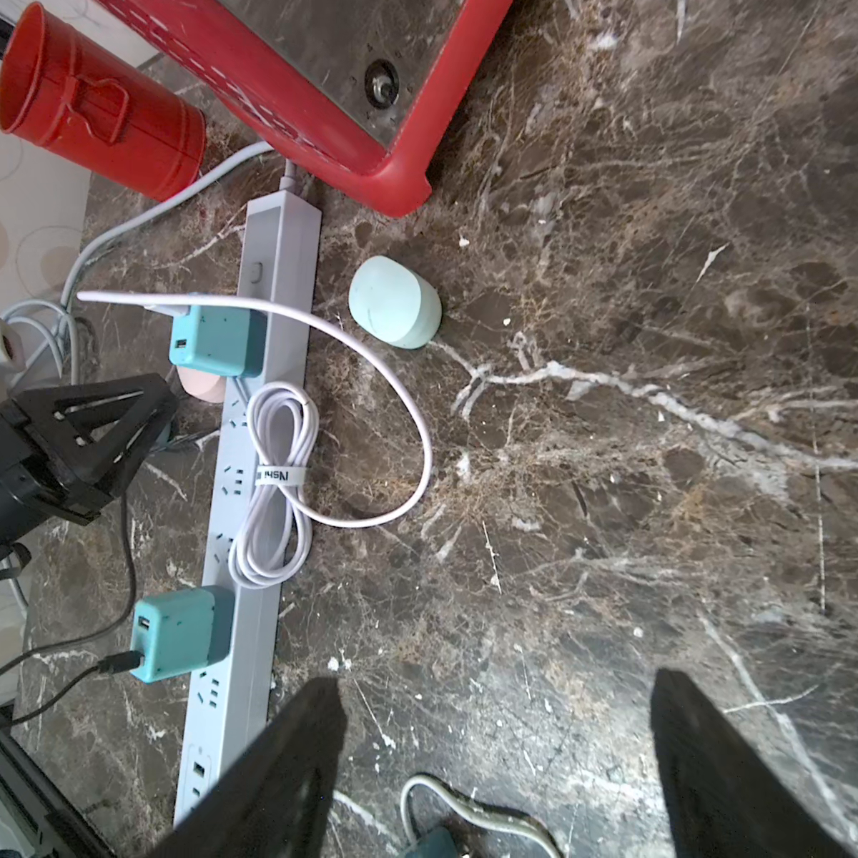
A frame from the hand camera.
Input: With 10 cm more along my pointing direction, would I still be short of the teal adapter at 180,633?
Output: yep
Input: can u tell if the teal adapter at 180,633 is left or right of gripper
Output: left
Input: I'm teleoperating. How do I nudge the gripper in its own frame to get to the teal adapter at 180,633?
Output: 18.4 cm to the left, 13.5 cm down and 13.4 cm forward
